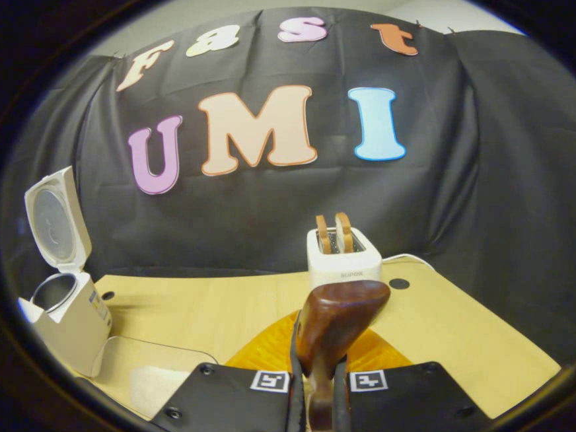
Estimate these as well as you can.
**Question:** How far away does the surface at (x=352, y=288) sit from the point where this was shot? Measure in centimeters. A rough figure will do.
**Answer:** 7

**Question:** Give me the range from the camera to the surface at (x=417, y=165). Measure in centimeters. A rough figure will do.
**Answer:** 60

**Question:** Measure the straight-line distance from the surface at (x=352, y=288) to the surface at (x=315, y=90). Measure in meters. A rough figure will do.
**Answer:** 0.74

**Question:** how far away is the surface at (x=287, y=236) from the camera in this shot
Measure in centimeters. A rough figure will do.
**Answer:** 67

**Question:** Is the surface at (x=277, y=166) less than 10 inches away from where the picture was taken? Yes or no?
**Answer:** No

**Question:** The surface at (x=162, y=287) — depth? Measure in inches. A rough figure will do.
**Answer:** 21

